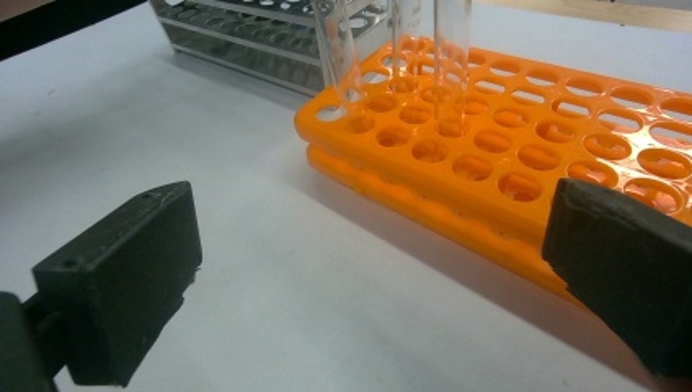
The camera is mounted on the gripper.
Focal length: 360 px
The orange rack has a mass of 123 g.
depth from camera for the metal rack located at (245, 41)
30.9 centimeters
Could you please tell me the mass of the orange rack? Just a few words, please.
123 g
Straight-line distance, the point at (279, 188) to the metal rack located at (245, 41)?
15.2 centimeters
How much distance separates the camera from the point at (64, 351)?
5.9 centimeters
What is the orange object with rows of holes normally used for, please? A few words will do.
Holding test tubes upright
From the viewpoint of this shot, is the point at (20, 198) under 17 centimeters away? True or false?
false
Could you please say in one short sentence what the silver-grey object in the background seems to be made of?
It seems to be made of metal.
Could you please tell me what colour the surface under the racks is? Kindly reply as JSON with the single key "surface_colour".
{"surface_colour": "white"}
